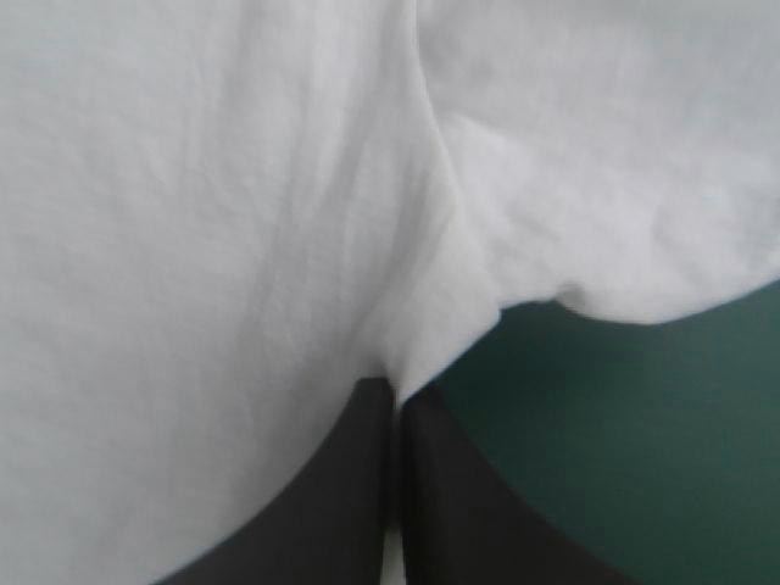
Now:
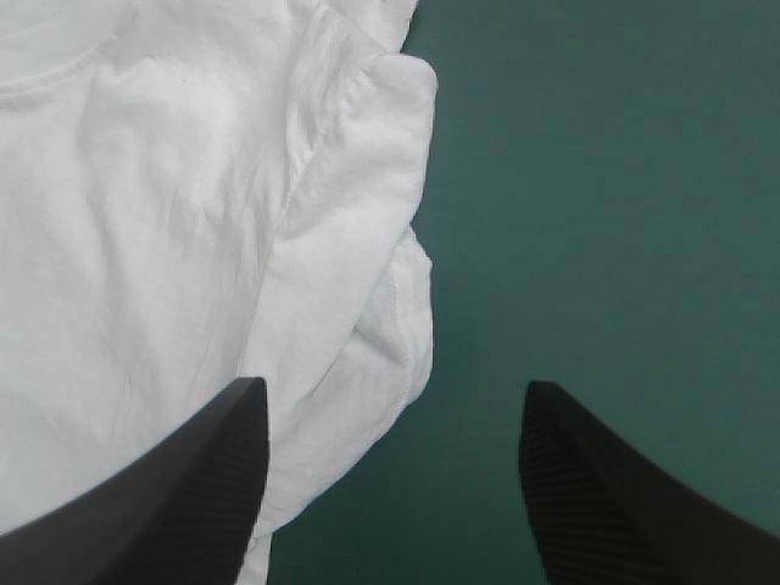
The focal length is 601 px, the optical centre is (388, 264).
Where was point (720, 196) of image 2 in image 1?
out of view
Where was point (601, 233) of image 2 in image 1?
out of view
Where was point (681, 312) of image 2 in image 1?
out of view
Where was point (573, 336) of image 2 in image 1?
out of view
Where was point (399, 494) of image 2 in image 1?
out of view
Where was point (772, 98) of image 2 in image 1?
out of view
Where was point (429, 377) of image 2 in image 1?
out of view
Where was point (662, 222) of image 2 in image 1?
out of view
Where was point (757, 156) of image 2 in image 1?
out of view
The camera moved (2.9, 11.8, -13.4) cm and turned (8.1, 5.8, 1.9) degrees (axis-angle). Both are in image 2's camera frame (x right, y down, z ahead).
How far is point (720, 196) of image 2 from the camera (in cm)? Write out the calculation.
Match in image 1: out of view, so can't triangulate
Estimated depth: about 27.6 cm
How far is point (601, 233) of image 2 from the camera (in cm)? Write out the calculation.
Match in image 1: out of view, so can't triangulate
Estimated depth: about 27.4 cm
